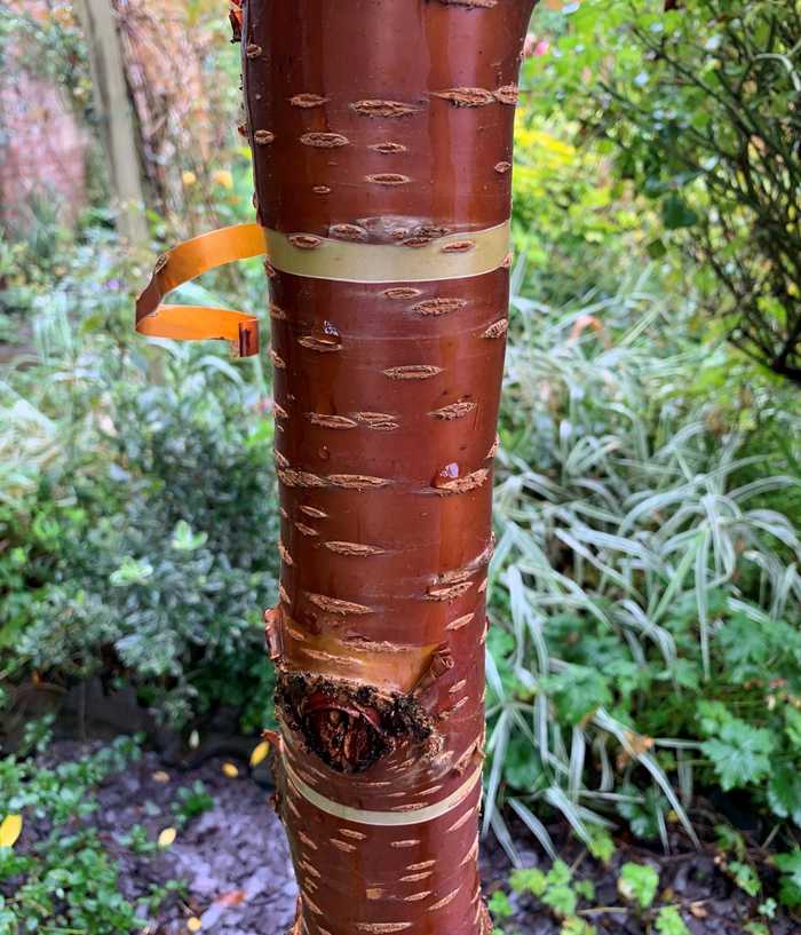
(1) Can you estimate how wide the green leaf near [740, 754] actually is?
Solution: Approximately 5.0 cm.
